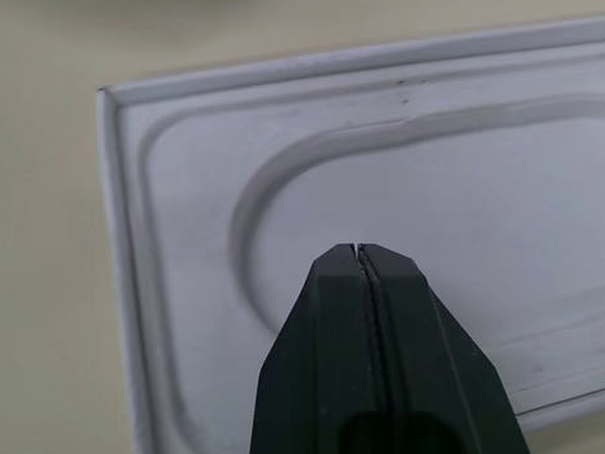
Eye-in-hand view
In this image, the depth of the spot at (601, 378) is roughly 11 cm.
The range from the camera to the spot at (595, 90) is 14 cm.
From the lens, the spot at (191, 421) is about 10 cm away.
